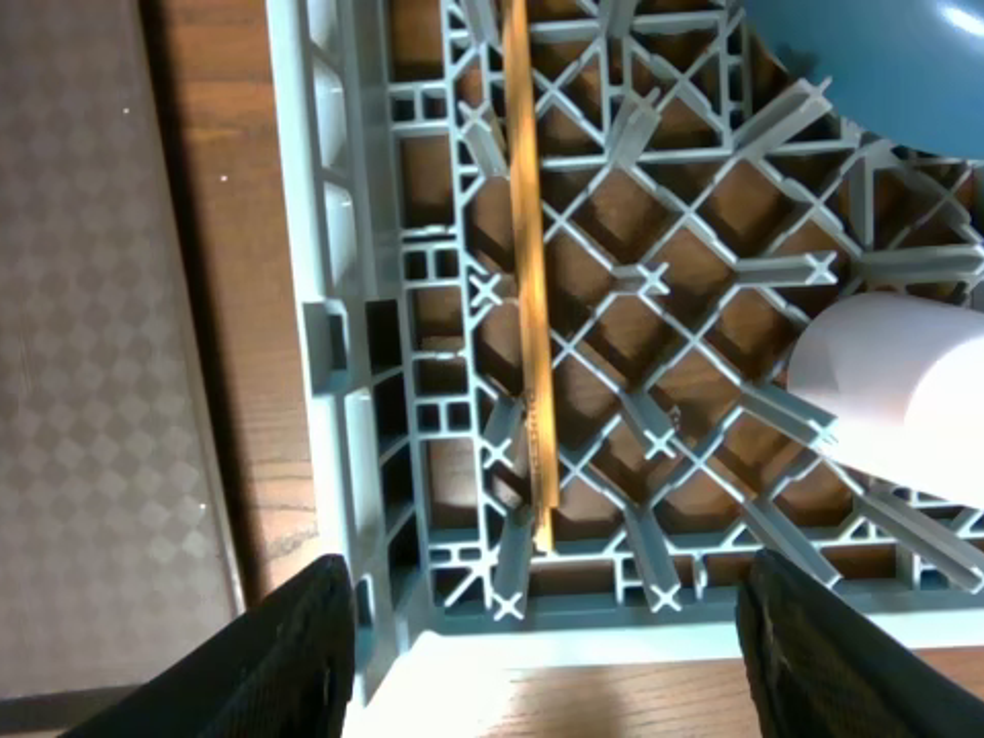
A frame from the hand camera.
How far left/right must the TCP travel to sit in line with the pale whitish cup located at (960, 392)?
Compared with the fingertips, the pale whitish cup located at (960, 392) sits off to the side by 125 mm to the right.

How far forward must the end effector still travel before its fingertips draw even with the pale whitish cup located at (960, 392)?
Along where the gripper points, the separation between its tips and the pale whitish cup located at (960, 392) is 104 mm.

